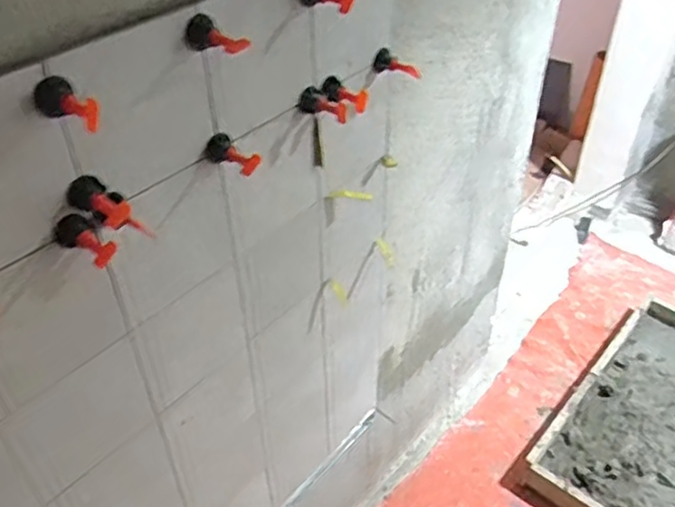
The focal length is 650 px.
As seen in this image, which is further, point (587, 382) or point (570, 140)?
point (570, 140)

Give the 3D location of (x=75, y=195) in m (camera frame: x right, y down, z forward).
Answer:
(-0.229, -0.051, 0.572)

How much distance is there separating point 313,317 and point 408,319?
393mm

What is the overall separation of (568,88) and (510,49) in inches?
60.23

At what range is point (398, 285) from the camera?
122.9 cm

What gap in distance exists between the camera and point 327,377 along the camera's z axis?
112.9 cm

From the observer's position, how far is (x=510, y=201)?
1.52 m

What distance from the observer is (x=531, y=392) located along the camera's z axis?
6.110 ft

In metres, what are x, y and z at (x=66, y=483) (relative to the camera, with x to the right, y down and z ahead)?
(-0.297, 0.253, 0.717)

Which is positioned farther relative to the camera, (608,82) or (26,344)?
(608,82)

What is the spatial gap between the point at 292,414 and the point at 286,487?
0.18 meters

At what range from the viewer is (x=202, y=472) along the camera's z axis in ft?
3.05

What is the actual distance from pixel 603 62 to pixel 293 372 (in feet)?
6.18

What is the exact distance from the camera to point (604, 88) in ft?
7.78

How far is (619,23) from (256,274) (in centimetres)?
196.7

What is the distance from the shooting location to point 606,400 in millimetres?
1763

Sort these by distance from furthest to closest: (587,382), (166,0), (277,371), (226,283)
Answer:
(587,382) → (277,371) → (226,283) → (166,0)

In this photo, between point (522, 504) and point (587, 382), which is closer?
point (522, 504)

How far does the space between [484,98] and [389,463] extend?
951 millimetres

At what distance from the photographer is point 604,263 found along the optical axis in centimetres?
231.6

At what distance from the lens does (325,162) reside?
836 millimetres

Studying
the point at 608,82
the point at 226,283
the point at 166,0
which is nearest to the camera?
the point at 166,0

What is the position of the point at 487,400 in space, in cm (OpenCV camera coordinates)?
(42.2, 41.4, 184.2)
